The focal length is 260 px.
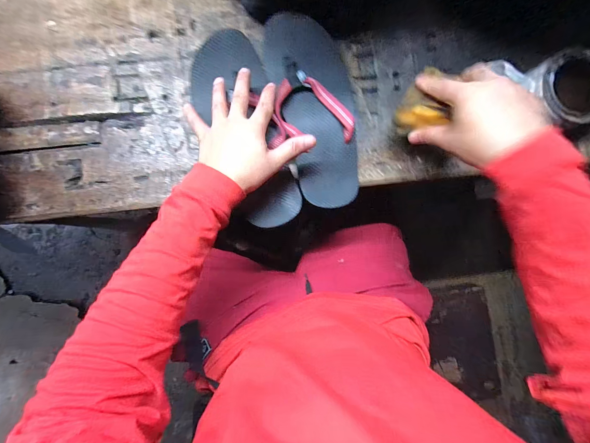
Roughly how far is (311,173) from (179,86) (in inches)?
9.12

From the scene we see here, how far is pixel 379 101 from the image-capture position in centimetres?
39.1

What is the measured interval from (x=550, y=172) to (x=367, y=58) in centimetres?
29.3

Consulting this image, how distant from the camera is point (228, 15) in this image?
0.38m

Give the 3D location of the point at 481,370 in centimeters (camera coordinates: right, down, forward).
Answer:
(39.8, 31.8, 55.1)

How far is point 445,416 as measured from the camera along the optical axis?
0.22m

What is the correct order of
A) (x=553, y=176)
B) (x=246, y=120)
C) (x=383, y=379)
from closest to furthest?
(x=553, y=176) → (x=383, y=379) → (x=246, y=120)

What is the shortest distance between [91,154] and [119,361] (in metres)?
0.30

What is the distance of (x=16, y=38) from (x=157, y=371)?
487 mm

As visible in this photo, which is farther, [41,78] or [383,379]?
[41,78]

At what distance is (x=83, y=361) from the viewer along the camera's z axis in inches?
8.31

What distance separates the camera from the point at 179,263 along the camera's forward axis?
0.26 metres

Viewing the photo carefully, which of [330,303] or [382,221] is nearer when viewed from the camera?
[330,303]

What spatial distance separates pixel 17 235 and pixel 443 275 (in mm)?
1755

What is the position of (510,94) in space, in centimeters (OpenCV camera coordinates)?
(19.8, -11.7, 23.6)

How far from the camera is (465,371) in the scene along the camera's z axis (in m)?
0.55

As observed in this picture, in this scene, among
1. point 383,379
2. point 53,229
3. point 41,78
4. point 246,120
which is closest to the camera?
point 383,379

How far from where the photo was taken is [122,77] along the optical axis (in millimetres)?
378

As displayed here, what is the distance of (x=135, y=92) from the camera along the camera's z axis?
0.38m

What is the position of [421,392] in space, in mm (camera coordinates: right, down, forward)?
(120, 163, 247)

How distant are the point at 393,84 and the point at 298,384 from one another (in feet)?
1.38

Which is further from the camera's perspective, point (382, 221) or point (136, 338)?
point (382, 221)

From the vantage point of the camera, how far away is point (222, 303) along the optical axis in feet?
1.43
